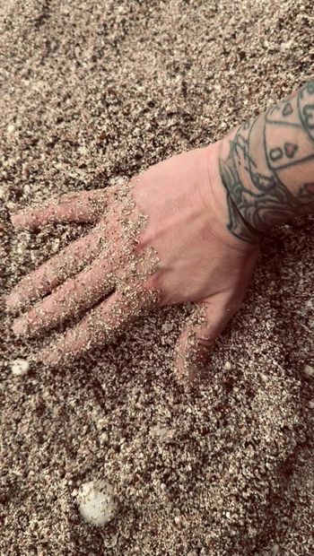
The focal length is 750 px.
How much is the width of the white shell at (x=96, y=502), in centimeters? Leave out the unit. 3.6
Looking at this photo, what's the depth of the white shell at (x=96, y=502), in centimeters? Leave out the unit. 58.9
